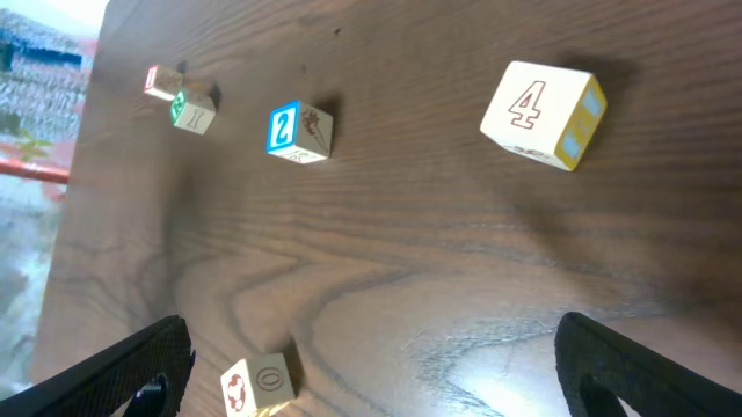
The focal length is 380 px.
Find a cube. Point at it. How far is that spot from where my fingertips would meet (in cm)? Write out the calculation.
Where the fingertips would meet: at (366, 344), depth ≈ 9.5 cm
Cube: at (547, 105), depth ≈ 13.3 cm
Forward = object depth - fingertip depth = 13.3 - 9.5 = 3.8 cm
Right of the fingertips ≈ 6.4 cm
Down from the fingertips ≈ -7.1 cm
Straight-line distance = √(forward² + right² + down²) = √(3.8² + 6.4² + (-7.1)²) = 10.3 cm
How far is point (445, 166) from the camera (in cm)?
19.0
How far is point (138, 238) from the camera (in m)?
0.46
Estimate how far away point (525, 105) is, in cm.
13.7
